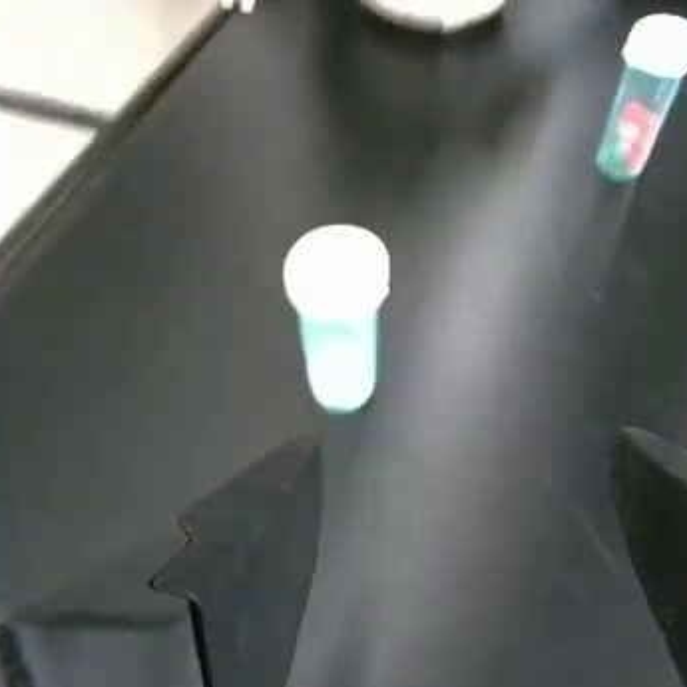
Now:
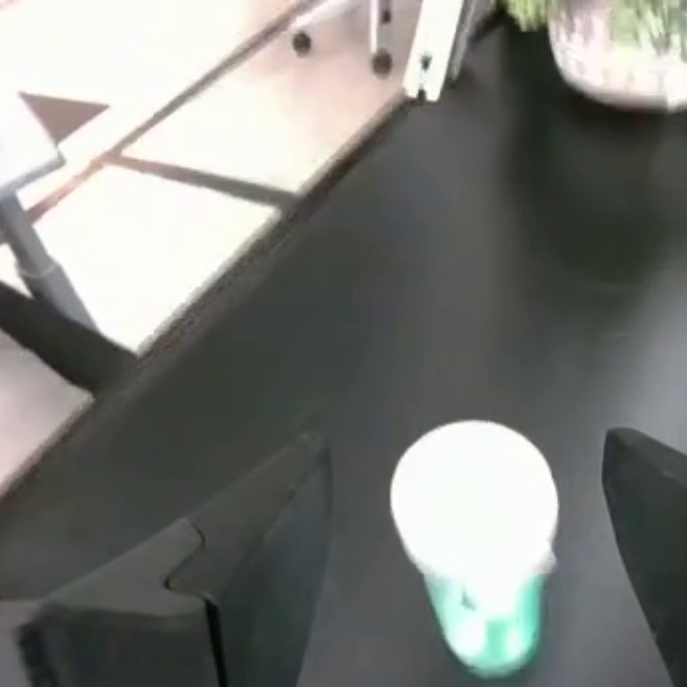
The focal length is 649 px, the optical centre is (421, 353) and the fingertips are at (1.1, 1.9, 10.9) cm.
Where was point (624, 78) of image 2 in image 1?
[407, 4]
